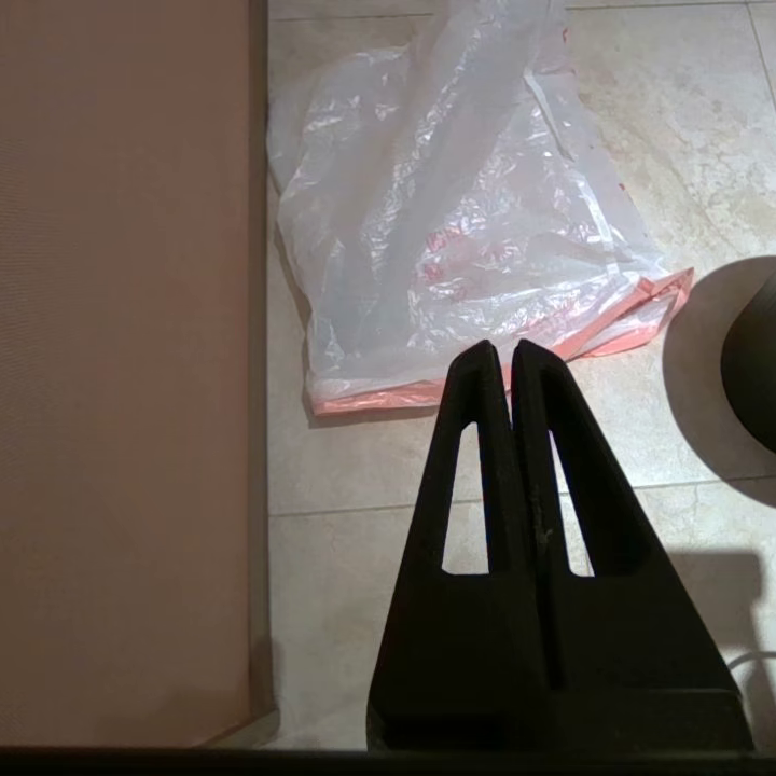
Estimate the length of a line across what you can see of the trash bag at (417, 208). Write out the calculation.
Actual span: about 37.2 cm
Opposite edges: (284, 247), (606, 155)
Span in the image = sqrt((606 - 284)^2 + (247 - 155)^2) = 335 px
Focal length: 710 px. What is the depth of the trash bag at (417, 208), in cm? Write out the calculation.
Distance from the camera = focal length * actual span / span in the image = 710 * 37.2 / 335 = 78.8 cm
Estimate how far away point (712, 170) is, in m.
0.80
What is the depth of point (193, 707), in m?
0.48
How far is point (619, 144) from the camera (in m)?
0.81
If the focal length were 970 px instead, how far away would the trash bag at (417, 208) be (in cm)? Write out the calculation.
Distance from the camera = focal length * actual span / span in the image = 970 * 37.2 / 335 = 107.7 cm
